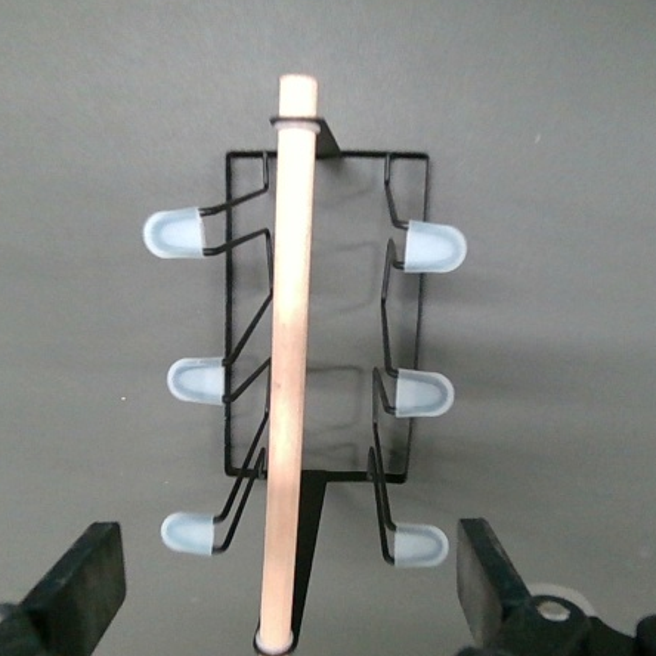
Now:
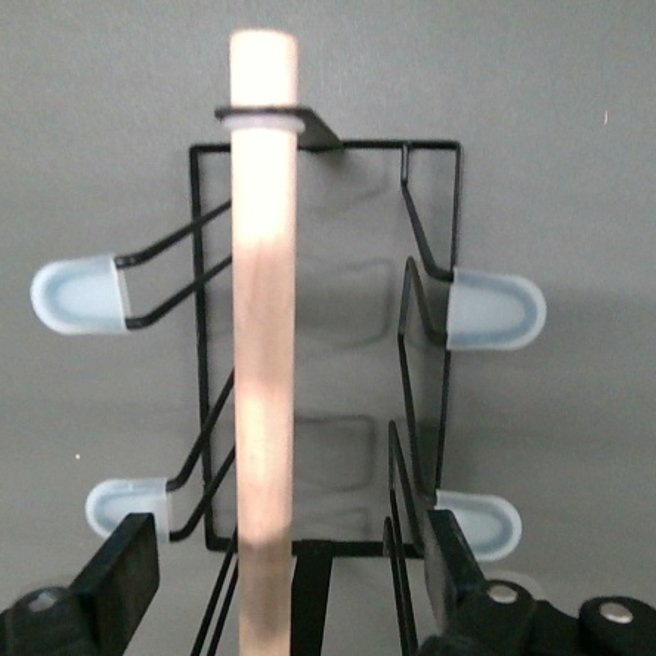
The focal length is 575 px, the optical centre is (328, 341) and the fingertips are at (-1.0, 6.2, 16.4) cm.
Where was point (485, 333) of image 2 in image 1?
[428, 261]
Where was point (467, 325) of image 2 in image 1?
[417, 259]
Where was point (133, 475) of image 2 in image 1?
[167, 414]
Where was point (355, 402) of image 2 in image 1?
[346, 355]
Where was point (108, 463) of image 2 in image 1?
[147, 404]
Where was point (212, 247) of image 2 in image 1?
[239, 228]
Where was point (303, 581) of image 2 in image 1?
[303, 505]
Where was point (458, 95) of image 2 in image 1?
[428, 119]
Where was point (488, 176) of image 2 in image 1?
[450, 180]
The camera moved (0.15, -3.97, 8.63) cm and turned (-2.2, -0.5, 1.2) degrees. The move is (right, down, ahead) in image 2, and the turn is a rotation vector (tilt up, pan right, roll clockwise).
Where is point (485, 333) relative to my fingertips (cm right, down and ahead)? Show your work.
In image 1: (428, 261)
Lens distortion: small
Corrected for the turn = (428, 261) rotated by (2.2, 0.5, -1.2) degrees = (432, 236)
Parallax in y = 236 - 333 = -97 px
Pixels from centre = 236 - 341 = -105 px
Depth = (focal length · move down - pixels from centre · move ahead) / parallax = (575 · (-3.97) - (-105) · 8.63) / (-97) = (-2282.75 - (-906.15)) / (-97) = -1376.6 / (-97) = 14.2 cm
Right of the camera = (x - centre x) · depth / focal length = (485 - 328) · 14.2 / 575 = 3.9 cm
Down from the camera = (y - centre y) · depth / focal length = (333 - 341) · 14.2 / 575 = -0.2 cm
From the fingertips = (right, down, depth) - fingertips = (3.9, -0.2, 14.2) - (-1.0, 6.2, 16.4) = (4.9, -6.4, -2.2) cm
Between the fingers? no
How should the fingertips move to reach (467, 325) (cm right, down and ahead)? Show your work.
In image 1: (417, 259)
Lens distortion: small
Corrected for the turn = (417, 259) rotated by (2.2, 0.5, -1.2) degrees = (421, 234)
Parallax in y = 234 - 325 = -91 px
Pixels from centre = 234 - 341 = -107 px
Depth = (focal length · move down - pixels from centre · move ahead) / parallax = (575 · (-3.97) - (-107) · 8.63) / (-91) = (-2282.75 - (-923.41)) / (-91) = -1359.34 / (-91) = 14.9 cm
Right of the camera = (x - centre x) · depth / focal length = (467 - 328) · 14.9 / 575 = 3.6 cm
Down from the camera = (y - centre y) · depth / focal length = (325 - 341) · 14.9 / 575 = -0.4 cm
From the fingertips = (right, down, depth) - fingertips = (3.6, -0.4, 14.9) - (-1.0, 6.2, 16.4) = (4.6, -6.6, -1.5) cm
Between the fingers? no
